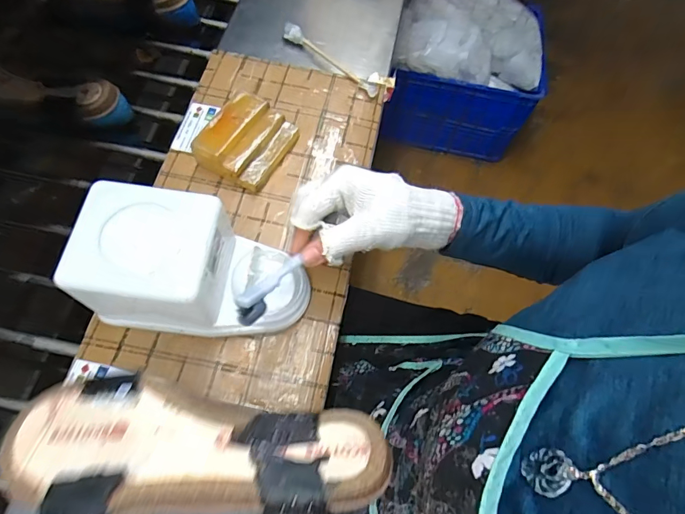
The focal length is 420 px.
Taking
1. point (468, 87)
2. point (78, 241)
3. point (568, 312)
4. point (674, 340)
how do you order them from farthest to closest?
point (468, 87), point (78, 241), point (568, 312), point (674, 340)

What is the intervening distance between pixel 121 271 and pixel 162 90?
0.409 meters

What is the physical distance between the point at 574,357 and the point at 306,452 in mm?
159

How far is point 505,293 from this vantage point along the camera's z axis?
57.3 cm

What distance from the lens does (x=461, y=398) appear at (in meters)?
0.246

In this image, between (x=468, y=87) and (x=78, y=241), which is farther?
(x=468, y=87)

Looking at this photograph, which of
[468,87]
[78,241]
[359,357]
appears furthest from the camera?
[468,87]

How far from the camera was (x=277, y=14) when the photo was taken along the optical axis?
62.8 cm

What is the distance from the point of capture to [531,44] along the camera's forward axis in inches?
50.77

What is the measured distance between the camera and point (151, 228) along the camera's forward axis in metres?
0.340

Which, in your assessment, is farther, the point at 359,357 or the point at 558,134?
the point at 558,134

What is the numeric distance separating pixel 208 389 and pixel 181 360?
0.039m

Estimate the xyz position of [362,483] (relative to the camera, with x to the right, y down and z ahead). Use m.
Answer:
(0.011, 0.131, 0.244)

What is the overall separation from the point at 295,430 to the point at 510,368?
134mm

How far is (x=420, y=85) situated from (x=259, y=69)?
33.96 inches

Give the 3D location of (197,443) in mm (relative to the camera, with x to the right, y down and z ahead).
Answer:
(-84, 108, 244)

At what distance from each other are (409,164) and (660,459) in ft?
4.593

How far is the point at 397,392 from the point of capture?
42.4 cm

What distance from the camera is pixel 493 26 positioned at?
4.157ft

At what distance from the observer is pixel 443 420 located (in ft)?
0.809

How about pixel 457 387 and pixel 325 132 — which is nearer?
pixel 457 387

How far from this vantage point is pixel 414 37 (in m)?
1.167

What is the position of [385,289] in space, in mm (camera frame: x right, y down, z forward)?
(61, 46, 596)
